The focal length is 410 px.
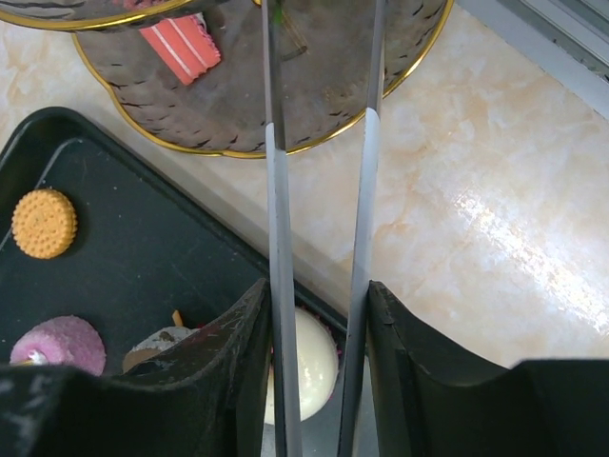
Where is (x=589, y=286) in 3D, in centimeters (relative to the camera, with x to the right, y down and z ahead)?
(15.8, 3.2, 21.5)

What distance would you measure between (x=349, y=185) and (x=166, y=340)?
14.0 cm

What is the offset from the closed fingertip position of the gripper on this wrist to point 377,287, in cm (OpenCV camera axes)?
(1.6, -0.3, -1.7)

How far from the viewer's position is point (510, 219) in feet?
0.746

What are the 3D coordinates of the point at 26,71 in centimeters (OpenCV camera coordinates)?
(-20.7, -11.7, 32.1)

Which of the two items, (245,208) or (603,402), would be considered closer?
(603,402)

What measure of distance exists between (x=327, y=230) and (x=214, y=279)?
3.25 inches

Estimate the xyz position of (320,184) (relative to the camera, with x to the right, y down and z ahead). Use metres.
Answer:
(0.010, -0.028, 0.258)

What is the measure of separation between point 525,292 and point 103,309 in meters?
0.278

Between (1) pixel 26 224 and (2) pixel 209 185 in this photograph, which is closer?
(2) pixel 209 185

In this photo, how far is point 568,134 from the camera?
220 millimetres

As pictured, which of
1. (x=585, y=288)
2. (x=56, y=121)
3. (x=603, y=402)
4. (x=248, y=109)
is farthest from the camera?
(x=56, y=121)

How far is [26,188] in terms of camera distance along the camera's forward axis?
12.23 inches

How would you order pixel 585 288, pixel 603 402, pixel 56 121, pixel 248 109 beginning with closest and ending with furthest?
pixel 603 402
pixel 585 288
pixel 248 109
pixel 56 121

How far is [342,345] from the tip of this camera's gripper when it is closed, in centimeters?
10.5

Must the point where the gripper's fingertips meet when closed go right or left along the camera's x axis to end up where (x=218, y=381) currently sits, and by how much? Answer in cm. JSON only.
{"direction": "left", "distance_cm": 2.2}

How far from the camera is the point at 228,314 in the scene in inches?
4.31

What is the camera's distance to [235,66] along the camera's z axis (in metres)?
0.271

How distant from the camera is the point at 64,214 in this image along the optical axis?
0.965 ft

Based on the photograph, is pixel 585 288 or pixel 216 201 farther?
pixel 216 201

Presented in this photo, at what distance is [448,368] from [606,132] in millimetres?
217

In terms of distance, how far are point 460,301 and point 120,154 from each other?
228 mm

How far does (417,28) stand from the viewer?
214 millimetres

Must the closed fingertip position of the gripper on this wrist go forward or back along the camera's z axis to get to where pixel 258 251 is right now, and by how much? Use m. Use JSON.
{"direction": "forward", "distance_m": 0.097}

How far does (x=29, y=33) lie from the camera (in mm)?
321

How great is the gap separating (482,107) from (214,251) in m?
0.189

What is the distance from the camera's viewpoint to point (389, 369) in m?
0.093
